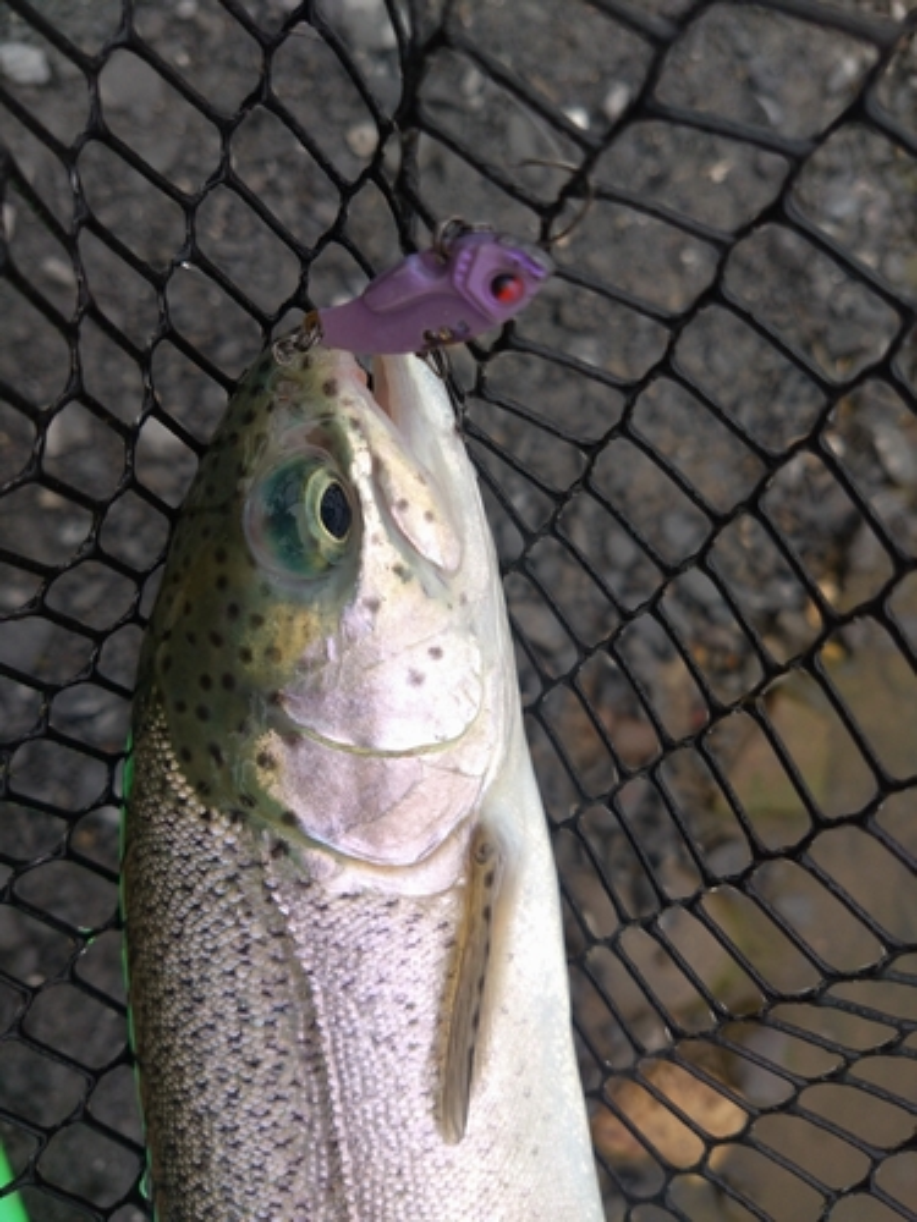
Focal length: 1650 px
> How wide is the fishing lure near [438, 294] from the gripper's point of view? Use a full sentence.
A gripper closing on the fishing lure near [438, 294] needs an opening of about 1.1 centimeters.
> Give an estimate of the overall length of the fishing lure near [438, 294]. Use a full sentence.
A ruler laid along the fishing lure near [438, 294] would read about 2.8 centimeters.
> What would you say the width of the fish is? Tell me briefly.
The real width of the fish is roughly 5.9 centimeters.
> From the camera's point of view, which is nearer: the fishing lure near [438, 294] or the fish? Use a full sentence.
The nearer to the camera, of the fishing lure near [438, 294] and the fish, is the fishing lure.
